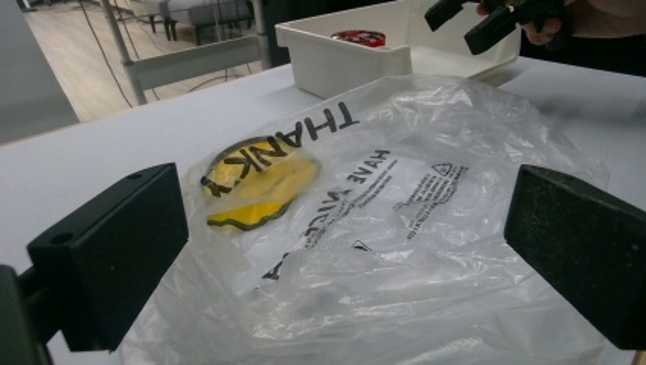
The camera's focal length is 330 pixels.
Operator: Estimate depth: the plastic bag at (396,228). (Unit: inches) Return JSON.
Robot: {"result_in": 8.4}
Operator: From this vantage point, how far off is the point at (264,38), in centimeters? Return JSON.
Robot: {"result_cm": 115.2}
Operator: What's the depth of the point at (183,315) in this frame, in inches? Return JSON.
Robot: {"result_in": 6.7}
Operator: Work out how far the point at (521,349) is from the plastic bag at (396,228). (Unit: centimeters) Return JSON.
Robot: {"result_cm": 9.0}
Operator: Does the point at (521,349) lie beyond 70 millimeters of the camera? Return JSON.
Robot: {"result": true}
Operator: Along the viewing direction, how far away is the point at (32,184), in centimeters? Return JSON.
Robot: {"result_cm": 29.4}
